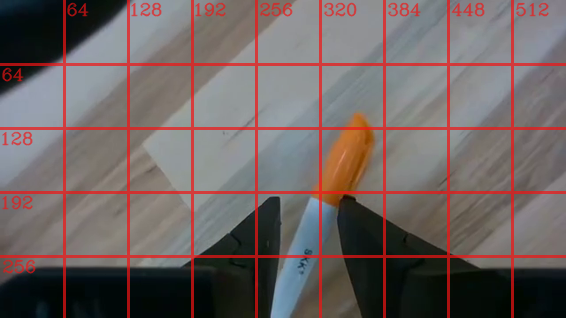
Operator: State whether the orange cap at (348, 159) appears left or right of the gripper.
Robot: Right
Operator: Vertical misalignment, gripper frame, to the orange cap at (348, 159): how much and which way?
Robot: Up 1.7 cm
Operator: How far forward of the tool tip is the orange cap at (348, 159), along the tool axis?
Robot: 1.2 cm
